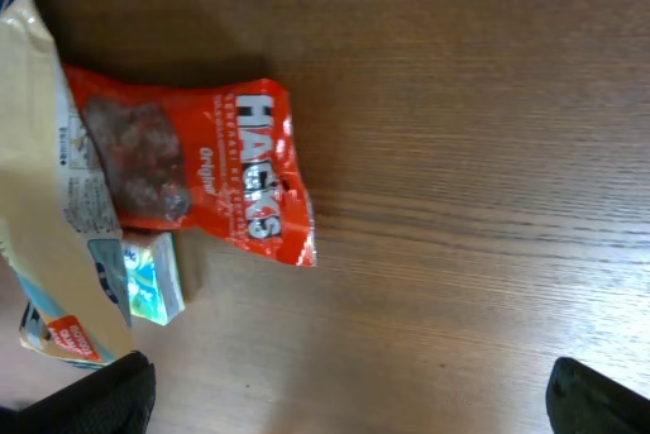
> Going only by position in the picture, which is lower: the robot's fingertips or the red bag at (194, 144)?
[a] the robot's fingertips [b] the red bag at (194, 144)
a
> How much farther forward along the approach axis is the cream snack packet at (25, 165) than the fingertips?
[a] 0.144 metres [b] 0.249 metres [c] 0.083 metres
a
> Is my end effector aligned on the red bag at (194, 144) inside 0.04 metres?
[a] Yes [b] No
b
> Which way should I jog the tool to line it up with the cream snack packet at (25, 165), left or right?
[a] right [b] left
b
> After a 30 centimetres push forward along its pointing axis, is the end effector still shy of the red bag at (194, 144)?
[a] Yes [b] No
b
